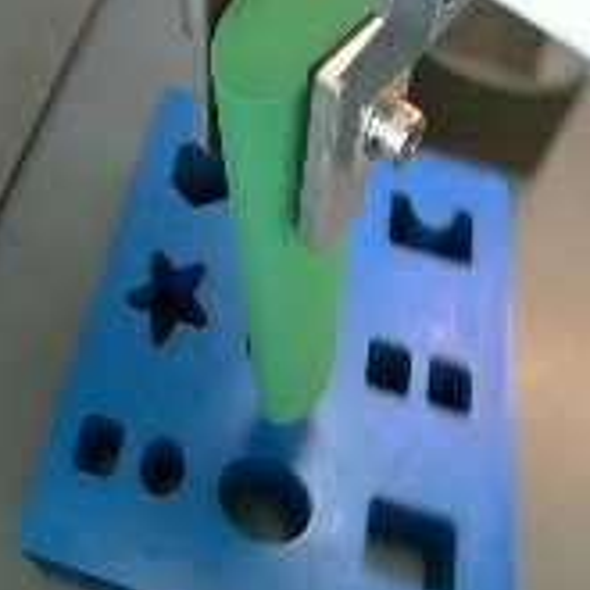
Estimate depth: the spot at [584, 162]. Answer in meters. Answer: 0.456
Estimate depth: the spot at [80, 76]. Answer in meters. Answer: 0.431
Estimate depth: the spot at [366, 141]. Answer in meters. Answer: 0.117
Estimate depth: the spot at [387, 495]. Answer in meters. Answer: 0.284
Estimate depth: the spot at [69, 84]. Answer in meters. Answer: 0.427
